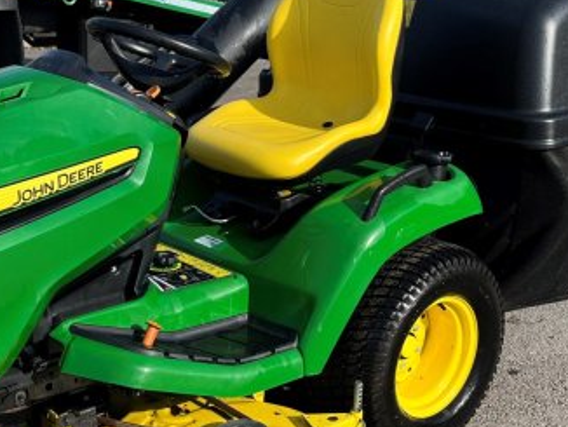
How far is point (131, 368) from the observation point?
272 cm

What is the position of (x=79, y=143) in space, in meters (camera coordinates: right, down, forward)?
(-0.50, -0.17, 2.75)

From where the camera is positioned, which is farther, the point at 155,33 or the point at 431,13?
the point at 431,13

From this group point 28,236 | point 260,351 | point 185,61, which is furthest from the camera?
point 185,61

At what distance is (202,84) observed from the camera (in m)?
4.23

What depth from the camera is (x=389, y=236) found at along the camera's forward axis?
3320 millimetres

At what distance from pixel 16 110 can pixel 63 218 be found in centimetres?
29

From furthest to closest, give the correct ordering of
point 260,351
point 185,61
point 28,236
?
point 185,61 > point 260,351 > point 28,236

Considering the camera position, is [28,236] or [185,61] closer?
[28,236]

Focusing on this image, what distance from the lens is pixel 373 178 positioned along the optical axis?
3557mm

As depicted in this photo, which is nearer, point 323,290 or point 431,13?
point 323,290

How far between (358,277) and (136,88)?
939 millimetres

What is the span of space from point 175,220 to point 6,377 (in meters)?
1.09

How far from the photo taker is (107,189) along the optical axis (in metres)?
2.80

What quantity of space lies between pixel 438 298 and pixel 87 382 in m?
1.12

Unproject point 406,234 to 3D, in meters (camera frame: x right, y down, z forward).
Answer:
(0.37, 0.06, 3.38)

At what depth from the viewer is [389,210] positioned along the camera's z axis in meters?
3.37

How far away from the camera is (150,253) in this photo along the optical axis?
117 inches

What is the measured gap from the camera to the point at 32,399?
2790 millimetres

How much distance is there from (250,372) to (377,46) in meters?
1.12

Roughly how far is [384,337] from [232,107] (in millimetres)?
1051

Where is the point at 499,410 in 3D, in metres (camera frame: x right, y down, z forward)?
(0.75, 0.69, 3.92)

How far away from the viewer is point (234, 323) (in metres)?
3.25
